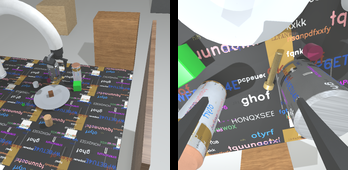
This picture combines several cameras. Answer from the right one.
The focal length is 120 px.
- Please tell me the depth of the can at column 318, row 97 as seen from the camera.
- about 12.1 cm
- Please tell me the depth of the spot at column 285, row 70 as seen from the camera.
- about 20.1 cm
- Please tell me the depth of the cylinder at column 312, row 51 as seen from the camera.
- about 18.7 cm
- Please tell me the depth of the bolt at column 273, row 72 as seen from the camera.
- about 20.7 cm
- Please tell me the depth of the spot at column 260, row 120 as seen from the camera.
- about 27.8 cm
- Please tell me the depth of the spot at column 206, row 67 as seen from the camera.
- about 20.9 cm
